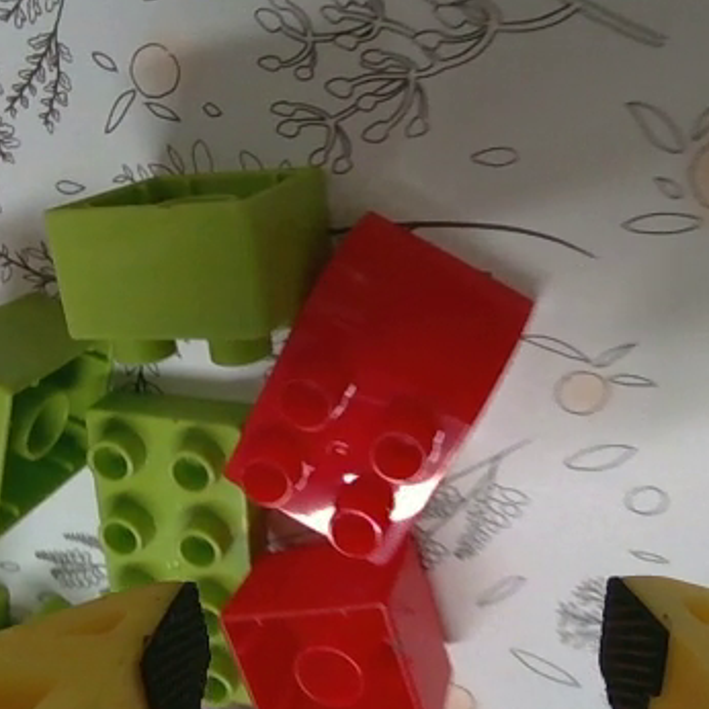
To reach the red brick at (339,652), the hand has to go left.
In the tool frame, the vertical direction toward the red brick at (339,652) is down.
